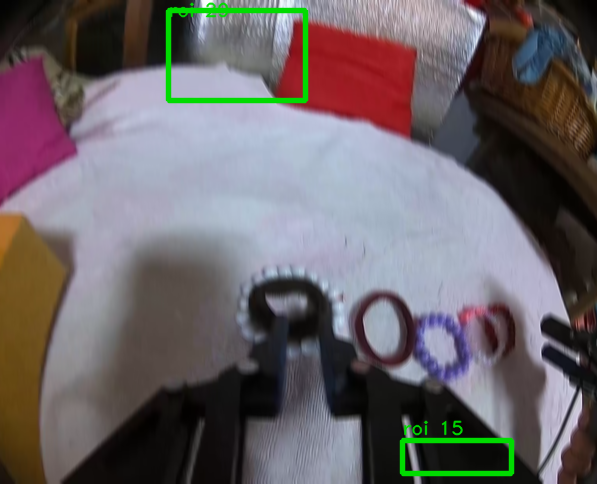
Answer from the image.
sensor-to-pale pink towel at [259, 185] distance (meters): 0.231
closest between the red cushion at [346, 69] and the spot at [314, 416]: spot at [314, 416]
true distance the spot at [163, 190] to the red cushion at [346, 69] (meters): 0.608
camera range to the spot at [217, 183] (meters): 0.223
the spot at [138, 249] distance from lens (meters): 0.157
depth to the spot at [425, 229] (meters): 0.237
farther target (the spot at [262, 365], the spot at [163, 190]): spot at [163, 190]
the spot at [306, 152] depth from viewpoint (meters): 0.303
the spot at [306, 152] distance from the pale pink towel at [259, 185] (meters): 0.107
